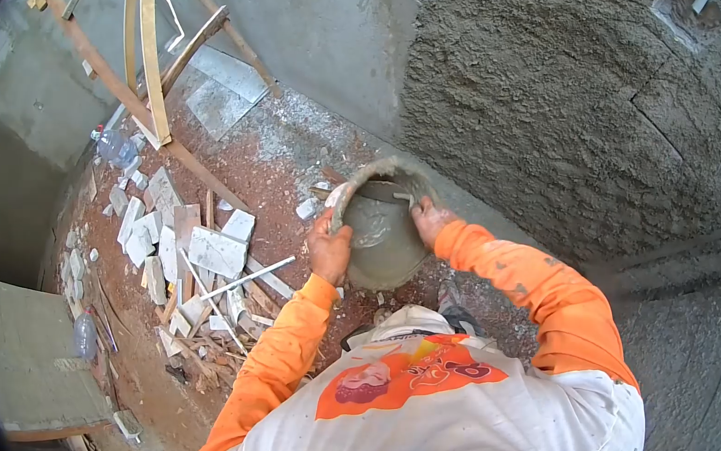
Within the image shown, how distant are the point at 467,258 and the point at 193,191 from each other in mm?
1854

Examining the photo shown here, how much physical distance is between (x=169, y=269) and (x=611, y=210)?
2207 millimetres

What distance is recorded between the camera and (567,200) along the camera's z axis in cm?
83.8

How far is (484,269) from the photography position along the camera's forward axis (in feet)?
1.28

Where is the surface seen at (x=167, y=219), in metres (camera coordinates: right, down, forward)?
(-1.302, -0.023, 1.584)

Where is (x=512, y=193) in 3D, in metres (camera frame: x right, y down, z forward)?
(0.655, -0.133, 1.098)

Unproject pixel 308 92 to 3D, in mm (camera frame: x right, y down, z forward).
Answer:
(-349, -859, 1685)

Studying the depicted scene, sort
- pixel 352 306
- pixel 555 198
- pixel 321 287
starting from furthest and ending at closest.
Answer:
pixel 352 306, pixel 555 198, pixel 321 287

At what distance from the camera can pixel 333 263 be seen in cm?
42.0

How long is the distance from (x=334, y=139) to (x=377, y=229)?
1.10 m

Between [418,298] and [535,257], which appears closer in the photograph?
[535,257]

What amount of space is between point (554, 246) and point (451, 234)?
42.11 inches

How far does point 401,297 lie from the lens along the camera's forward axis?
132.7 cm

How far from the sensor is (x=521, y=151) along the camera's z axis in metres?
0.84

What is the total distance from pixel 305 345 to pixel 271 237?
1199 mm

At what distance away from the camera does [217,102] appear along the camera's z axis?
184.4 centimetres

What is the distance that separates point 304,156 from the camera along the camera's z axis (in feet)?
5.37

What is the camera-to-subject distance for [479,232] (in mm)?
429

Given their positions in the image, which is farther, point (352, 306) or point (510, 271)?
point (352, 306)

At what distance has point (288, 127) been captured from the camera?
170.4cm

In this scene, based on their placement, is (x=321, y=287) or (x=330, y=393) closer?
(x=330, y=393)

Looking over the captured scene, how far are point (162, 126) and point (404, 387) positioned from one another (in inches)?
48.82

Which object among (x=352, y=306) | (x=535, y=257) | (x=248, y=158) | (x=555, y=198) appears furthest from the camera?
(x=248, y=158)
